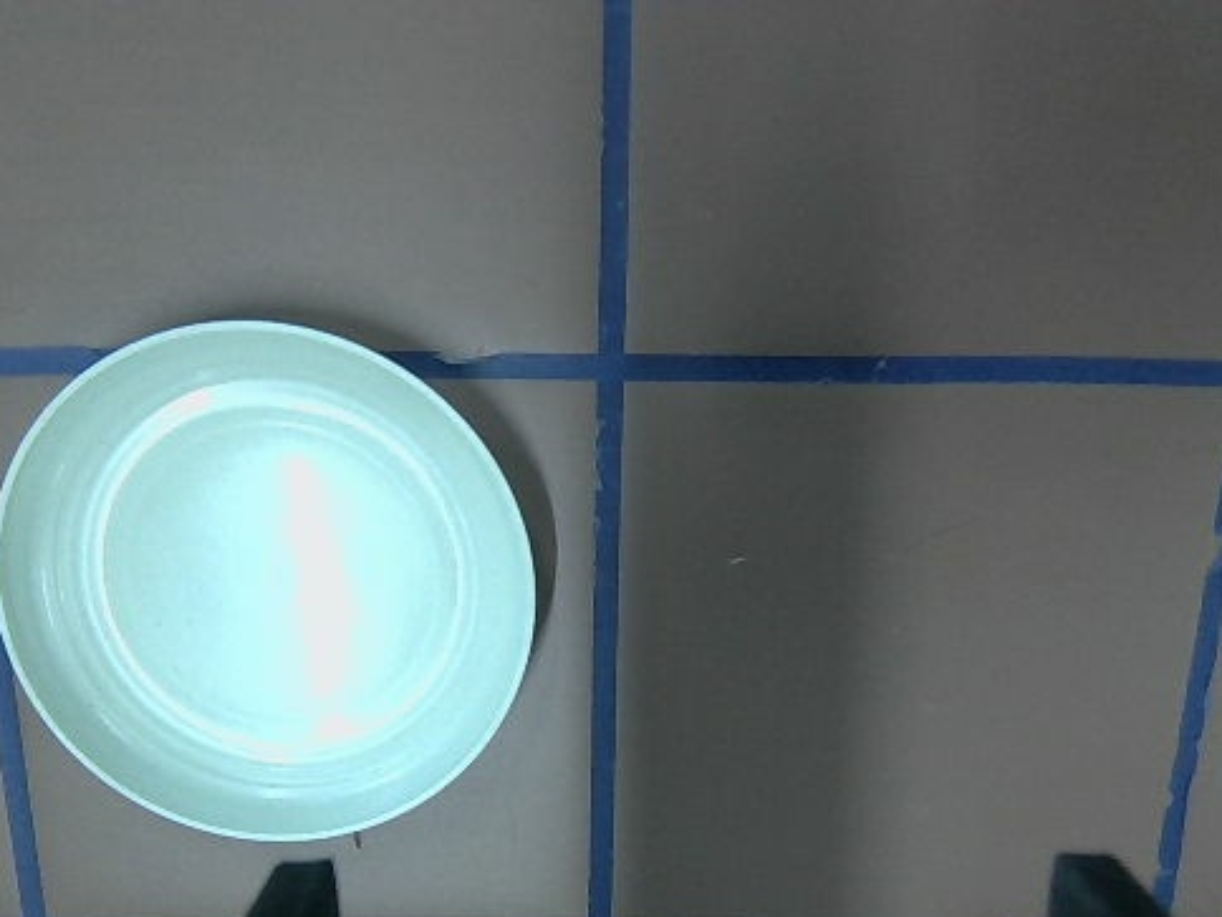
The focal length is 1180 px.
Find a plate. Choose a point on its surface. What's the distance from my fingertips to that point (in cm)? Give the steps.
Where the fingertips would meet: pixel (691, 888), depth ≈ 15.9 cm
Plate: pixel (266, 574), depth ≈ 45.2 cm
Ahead = object depth − fingertip depth = 45.2 − 15.9 = 29.3 cm
Right of the fingertips ≈ -14.1 cm
Down from the fingertips ≈ -4.9 cm
Total distance = √(ahead² + right² + down²) = √(29.3² + (-14.1)² + (-4.9)²) = 32.9 cm
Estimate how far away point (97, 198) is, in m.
0.417
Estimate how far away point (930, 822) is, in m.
0.491
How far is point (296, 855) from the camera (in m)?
0.493
